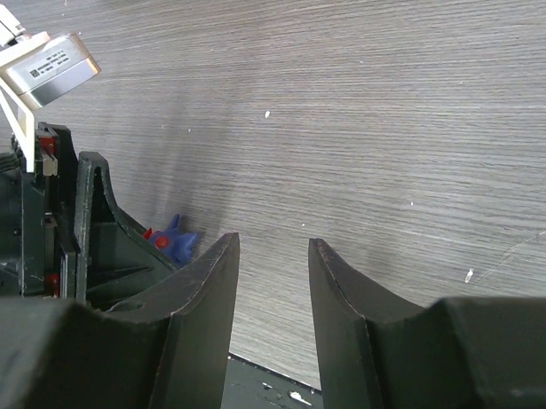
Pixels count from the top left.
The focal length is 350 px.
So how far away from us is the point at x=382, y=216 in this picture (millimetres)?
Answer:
229
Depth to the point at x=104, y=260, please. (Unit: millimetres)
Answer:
207
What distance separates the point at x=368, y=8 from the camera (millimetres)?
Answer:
258
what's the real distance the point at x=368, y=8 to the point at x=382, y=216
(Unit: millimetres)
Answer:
158
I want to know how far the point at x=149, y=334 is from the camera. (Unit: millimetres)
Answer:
48
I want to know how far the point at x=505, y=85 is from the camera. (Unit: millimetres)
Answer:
208
